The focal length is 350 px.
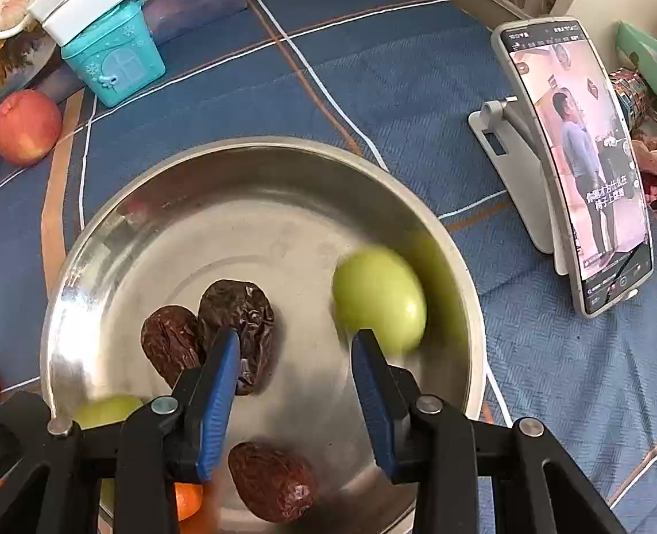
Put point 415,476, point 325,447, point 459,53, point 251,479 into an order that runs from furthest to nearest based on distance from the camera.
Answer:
point 459,53 > point 325,447 > point 251,479 > point 415,476

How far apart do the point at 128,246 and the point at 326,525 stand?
0.620 ft

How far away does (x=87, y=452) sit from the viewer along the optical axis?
0.060 meters

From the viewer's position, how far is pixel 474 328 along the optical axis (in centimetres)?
13.8

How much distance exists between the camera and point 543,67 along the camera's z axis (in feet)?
0.434

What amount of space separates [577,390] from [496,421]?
5.3 cm

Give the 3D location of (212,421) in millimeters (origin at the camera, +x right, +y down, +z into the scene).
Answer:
(-27, 38, 76)

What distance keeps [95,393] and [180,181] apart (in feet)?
0.450

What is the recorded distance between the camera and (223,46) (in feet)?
0.882

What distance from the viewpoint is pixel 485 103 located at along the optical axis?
0.199 meters

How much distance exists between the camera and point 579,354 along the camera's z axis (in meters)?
0.155

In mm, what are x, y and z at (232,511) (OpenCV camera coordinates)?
(-45, 126, 143)

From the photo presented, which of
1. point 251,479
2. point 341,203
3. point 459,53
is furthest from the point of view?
point 459,53

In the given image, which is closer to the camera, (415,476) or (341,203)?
(415,476)

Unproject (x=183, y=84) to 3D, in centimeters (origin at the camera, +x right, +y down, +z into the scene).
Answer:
(-12.1, -15.6, 25.2)

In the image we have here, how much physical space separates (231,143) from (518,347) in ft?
0.629

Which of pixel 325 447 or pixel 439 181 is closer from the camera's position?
pixel 325 447

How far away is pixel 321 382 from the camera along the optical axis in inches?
6.59

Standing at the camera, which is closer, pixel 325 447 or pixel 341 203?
pixel 325 447

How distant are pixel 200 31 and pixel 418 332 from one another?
0.346 meters

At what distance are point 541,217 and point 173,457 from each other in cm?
21.0

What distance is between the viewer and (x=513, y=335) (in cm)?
16.5

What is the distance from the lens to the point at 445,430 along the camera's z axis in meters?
0.069
